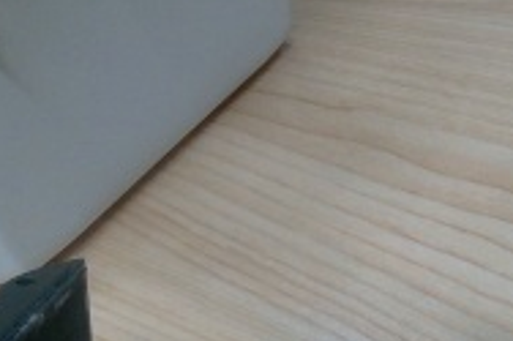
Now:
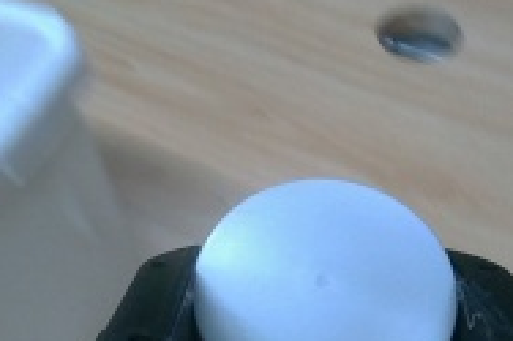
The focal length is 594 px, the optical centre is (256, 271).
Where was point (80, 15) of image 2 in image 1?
out of view
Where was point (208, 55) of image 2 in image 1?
out of view
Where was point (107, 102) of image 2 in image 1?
out of view
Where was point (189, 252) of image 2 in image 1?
on the gripper
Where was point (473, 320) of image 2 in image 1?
on the gripper
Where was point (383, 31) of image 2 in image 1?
out of view
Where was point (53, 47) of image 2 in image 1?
out of view
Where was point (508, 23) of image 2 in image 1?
out of view
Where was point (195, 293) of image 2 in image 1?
on the gripper
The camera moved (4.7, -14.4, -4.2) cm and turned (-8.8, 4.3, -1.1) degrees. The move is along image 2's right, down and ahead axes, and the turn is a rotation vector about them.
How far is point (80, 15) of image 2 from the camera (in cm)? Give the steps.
In image 1: out of view, so can't triangulate
Estimated depth ≈ 39.7 cm
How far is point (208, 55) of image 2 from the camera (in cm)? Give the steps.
In image 1: out of view, so can't triangulate
Estimated depth ≈ 35.9 cm
